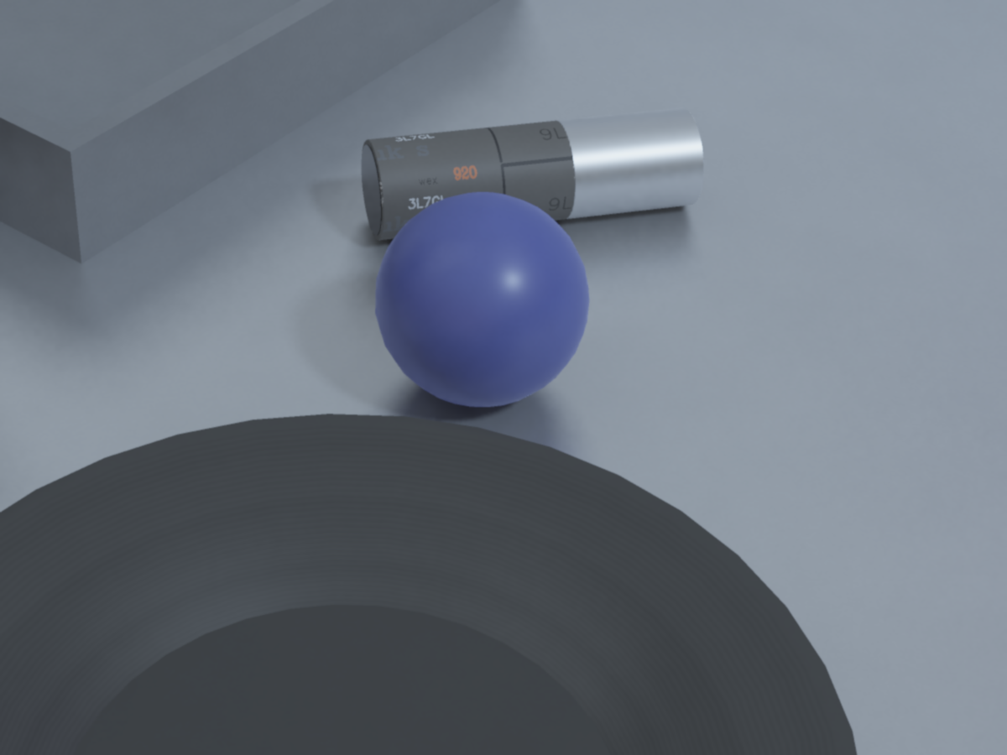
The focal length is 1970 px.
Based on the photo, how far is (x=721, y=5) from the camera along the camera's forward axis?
1.645 feet

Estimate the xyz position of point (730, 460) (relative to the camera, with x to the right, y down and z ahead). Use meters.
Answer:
(0.042, 0.015, 0.365)

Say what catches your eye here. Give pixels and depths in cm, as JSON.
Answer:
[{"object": "ball", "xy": [482, 299], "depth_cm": 34.6}]

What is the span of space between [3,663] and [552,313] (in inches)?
4.45

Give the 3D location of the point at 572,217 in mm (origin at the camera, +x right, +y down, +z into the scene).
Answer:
(15, -34, 419)

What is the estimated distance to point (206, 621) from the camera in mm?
320

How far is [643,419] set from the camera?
0.373 meters

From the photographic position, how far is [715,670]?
30.7cm

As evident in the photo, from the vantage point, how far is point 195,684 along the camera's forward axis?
311 mm

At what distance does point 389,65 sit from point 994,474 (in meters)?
0.180

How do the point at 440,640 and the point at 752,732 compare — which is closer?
the point at 752,732

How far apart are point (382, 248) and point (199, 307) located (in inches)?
1.66

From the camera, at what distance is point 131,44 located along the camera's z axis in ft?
1.523

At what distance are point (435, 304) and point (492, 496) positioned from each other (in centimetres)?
3.7

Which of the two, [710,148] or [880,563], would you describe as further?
[710,148]

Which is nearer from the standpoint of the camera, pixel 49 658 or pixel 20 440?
pixel 49 658

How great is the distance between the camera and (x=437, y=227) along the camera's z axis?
35.3cm

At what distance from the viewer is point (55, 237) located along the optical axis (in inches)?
15.84
